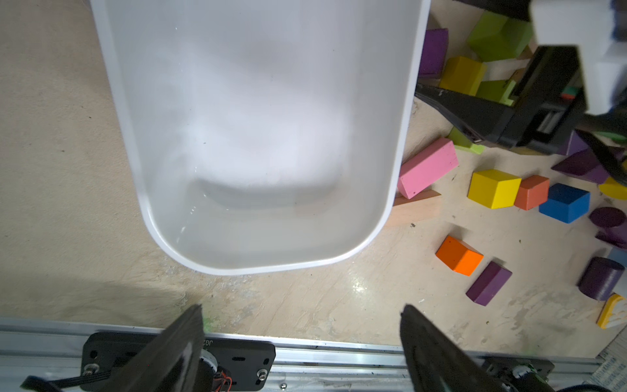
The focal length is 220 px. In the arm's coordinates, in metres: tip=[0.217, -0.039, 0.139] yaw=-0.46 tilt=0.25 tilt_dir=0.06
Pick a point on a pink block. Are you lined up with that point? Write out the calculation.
Pink block: at (434, 161)
Spot straight below the gripper: (275, 200)
Gap right in the image ~ 0.154 m
Gap up in the image ~ 0.032 m
Image right, in the arm's axes = (cos(yaw), sin(yaw)) = (cos(-0.46), sin(-0.46)) = (0.896, -0.444)
Image up, in the arm's axes = (-sin(yaw), cos(yaw)) = (0.444, 0.896)
Move = gap right * image right + gap up * image up = 0.154 * (0.896, -0.444) + 0.032 * (0.444, 0.896) = (0.152, -0.040) m
New position = tip + move = (0.217, -0.039) + (0.152, -0.040) = (0.369, -0.079) m
Length of the move = sqrt(0.152**2 + (-0.040)**2) = 0.157 m
Lined up (within 0.02 m)? 0.157 >= 0.02, so no
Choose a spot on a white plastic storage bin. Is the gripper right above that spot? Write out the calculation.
White plastic storage bin: at (264, 94)
Spot straight below the gripper: (275, 200)
Gap right in the image ~ -0.005 m
Gap up in the image ~ 0.088 m
Image right, in the arm's axes = (cos(yaw), sin(yaw)) = (cos(-0.46), sin(-0.46)) = (0.896, -0.444)
Image up, in the arm's axes = (-sin(yaw), cos(yaw)) = (0.444, 0.896)
Move = gap right * image right + gap up * image up = -0.005 * (0.896, -0.444) + 0.088 * (0.444, 0.896) = (0.035, 0.081) m
New position = tip + move = (0.217, -0.039) + (0.035, 0.081) = (0.252, 0.042) m
Length of the move = sqrt(0.035**2 + 0.081**2) = 0.088 m
Lined up (within 0.02 m)? 0.088 >= 0.02, so no
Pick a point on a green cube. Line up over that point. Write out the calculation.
Green cube: at (499, 38)
Spot straight below the gripper: (275, 200)
Gap right in the image ~ 0.180 m
Gap up in the image ~ 0.126 m
Image right, in the arm's axes = (cos(yaw), sin(yaw)) = (cos(-0.46), sin(-0.46)) = (0.896, -0.444)
Image up, in the arm's axes = (-sin(yaw), cos(yaw)) = (0.444, 0.896)
Move = gap right * image right + gap up * image up = 0.180 * (0.896, -0.444) + 0.126 * (0.444, 0.896) = (0.217, 0.033) m
New position = tip + move = (0.217, -0.039) + (0.217, 0.033) = (0.434, -0.006) m
Length of the move = sqrt(0.217**2 + 0.033**2) = 0.219 m
Already lined up (within 0.02 m)? 0.219 >= 0.02, so no
